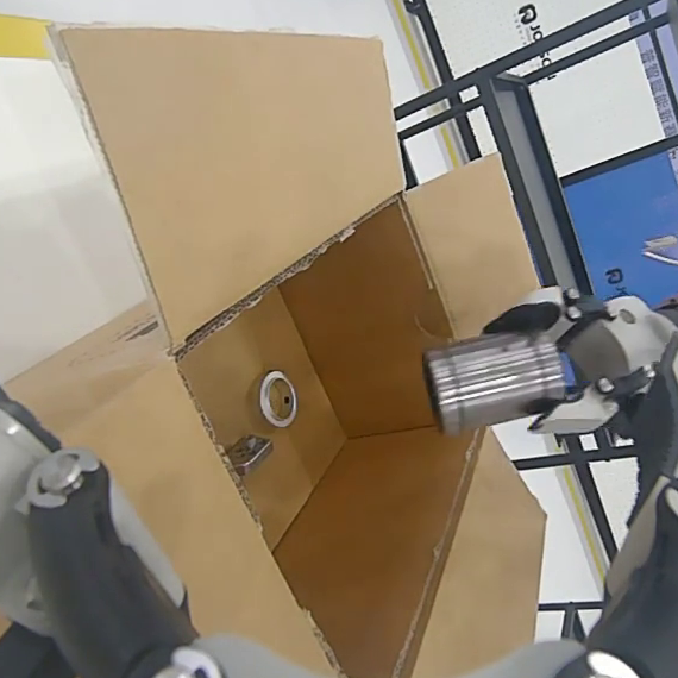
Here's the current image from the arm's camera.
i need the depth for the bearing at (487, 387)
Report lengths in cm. 32.1
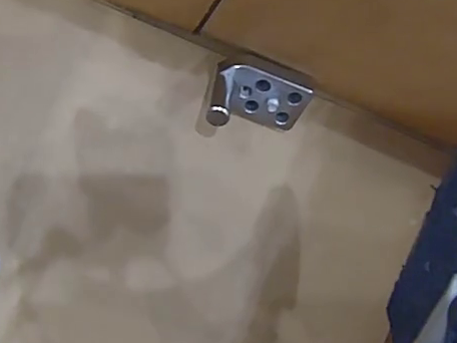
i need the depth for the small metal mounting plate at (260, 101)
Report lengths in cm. 21.1
